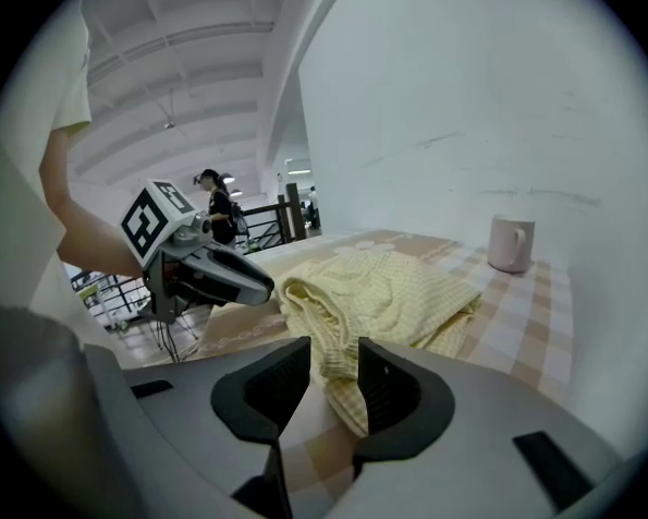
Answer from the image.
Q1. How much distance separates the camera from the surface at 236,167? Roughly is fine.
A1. It's about 481 cm away.

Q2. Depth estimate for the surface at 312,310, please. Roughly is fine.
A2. The depth is 18 cm.

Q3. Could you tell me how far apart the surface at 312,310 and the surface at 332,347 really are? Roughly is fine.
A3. Estimated: 5 cm.

